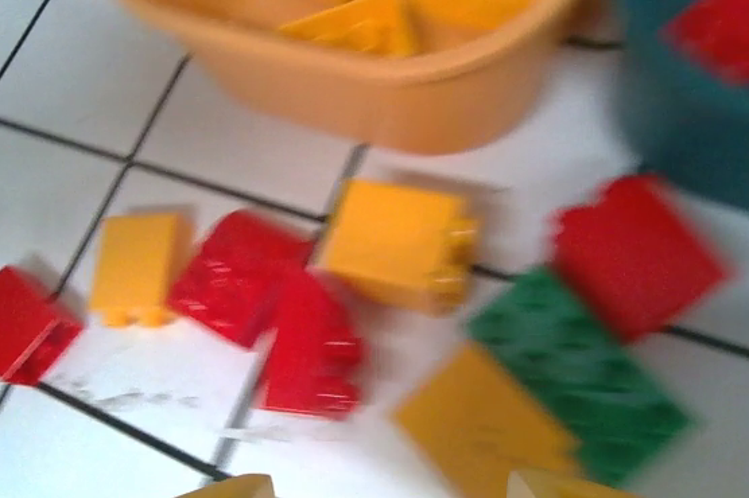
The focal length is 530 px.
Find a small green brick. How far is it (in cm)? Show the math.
Position in the image: (536, 329)
Opposite edges: (501, 296), (649, 458)
Size in pixels = √((649 - 501)² + (458 - 296)²) = 219 px
True size ≈ 6.0 cm
Distance = focal length · true size / size in pixels = 530 · 6.0 / 219 = 14.5 cm
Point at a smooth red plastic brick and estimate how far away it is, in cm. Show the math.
Position in the image: (627, 252)
Opposite edges: (594, 204), (674, 314)
Size in pixels = √((674 - 594)² + (314 - 204)²) = 136 px
True size ≈ 3.7 cm
Distance = focal length · true size / size in pixels = 530 · 3.7 / 136 = 14.4 cm
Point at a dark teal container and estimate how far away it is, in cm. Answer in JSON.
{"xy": [732, 143], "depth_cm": 13.4}
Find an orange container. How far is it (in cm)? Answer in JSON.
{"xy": [450, 97], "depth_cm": 15.6}
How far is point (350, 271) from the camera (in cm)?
16.3
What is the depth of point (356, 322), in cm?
19.1
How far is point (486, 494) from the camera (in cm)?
13.7
